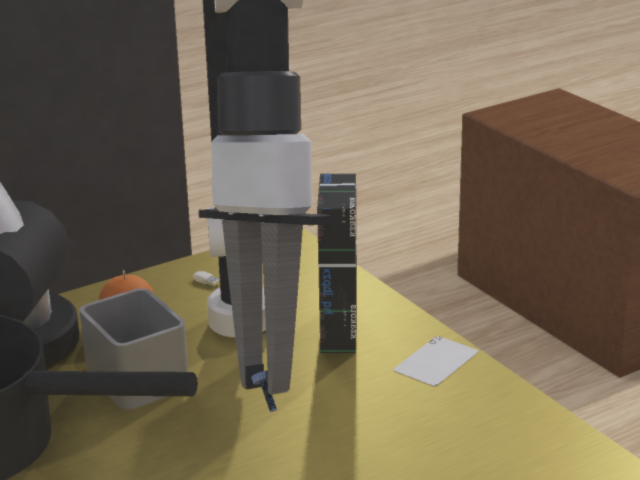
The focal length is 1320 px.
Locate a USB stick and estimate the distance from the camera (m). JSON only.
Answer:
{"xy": [206, 278], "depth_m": 1.564}

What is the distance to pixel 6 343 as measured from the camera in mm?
1329

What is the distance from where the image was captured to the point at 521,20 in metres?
4.778

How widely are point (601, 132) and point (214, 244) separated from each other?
1531 millimetres

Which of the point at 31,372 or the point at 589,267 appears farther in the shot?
the point at 589,267

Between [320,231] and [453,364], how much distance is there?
20.2cm

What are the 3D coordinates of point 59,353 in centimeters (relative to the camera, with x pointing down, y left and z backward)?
(12.1, 27.8, -141.2)

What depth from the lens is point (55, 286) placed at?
6.409 feet

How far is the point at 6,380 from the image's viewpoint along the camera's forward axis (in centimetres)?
135.0

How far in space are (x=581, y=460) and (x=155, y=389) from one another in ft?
1.331

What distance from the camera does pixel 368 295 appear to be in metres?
1.537

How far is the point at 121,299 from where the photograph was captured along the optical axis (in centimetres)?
139.5

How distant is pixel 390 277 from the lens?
3.049 metres

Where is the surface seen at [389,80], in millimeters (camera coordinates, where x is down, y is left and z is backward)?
(-511, -223, -4237)

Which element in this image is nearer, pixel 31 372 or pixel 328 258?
pixel 31 372

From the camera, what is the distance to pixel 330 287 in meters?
1.388

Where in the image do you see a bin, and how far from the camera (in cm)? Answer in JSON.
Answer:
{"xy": [128, 325], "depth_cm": 141.3}

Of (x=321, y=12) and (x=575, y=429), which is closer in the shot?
(x=575, y=429)

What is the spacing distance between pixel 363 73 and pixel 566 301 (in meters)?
1.749
